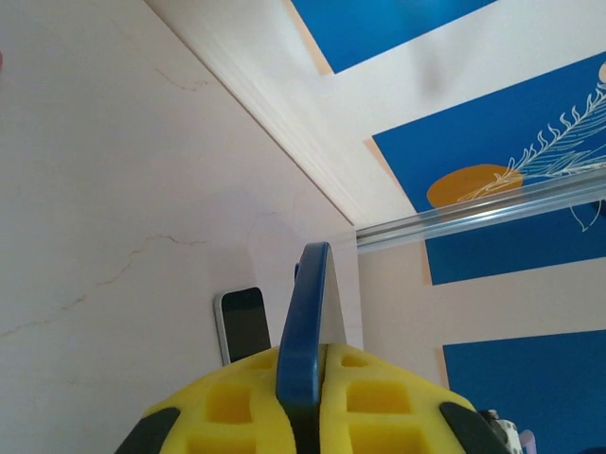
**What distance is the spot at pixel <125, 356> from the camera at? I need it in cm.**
26.5 cm, roughly.

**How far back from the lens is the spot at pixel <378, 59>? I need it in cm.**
Looks like 44.1 cm.

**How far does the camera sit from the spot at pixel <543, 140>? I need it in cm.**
Around 55.8 cm.

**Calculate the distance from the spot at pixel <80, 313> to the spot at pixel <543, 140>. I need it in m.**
0.628 m

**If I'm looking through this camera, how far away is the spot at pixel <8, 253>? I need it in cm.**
It's about 21.6 cm away.

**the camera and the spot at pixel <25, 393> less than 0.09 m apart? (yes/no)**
no

